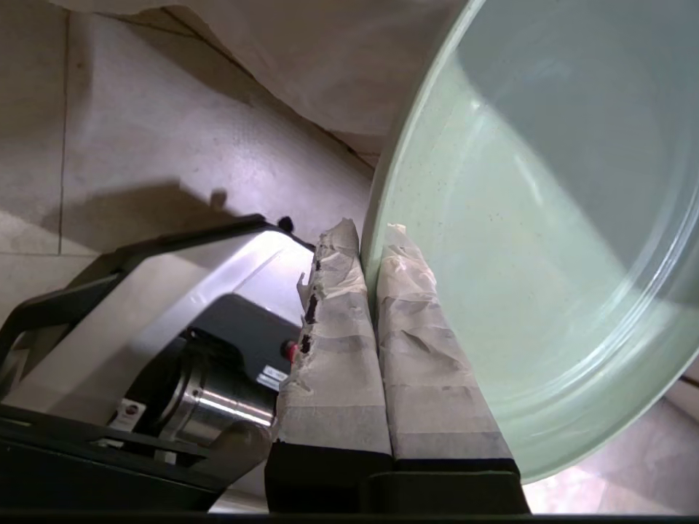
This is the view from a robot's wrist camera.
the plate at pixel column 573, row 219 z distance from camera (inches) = 7.3
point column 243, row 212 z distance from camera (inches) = 30.3
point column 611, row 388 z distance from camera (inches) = 7.8
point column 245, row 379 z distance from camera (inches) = 24.7
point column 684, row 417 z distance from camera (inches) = 64.8
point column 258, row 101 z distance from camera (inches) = 28.7
